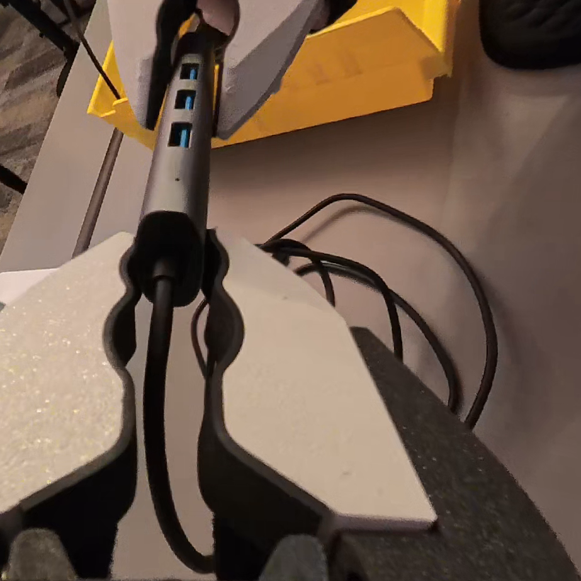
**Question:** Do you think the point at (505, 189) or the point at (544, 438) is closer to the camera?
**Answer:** the point at (544, 438)

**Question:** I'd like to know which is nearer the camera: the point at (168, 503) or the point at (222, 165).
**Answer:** the point at (168, 503)

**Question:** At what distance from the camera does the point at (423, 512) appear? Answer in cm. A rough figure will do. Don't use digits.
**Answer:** seven centimetres

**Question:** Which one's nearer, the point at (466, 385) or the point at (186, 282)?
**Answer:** the point at (186, 282)

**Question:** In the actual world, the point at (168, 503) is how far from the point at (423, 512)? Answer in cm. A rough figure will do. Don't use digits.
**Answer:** six centimetres

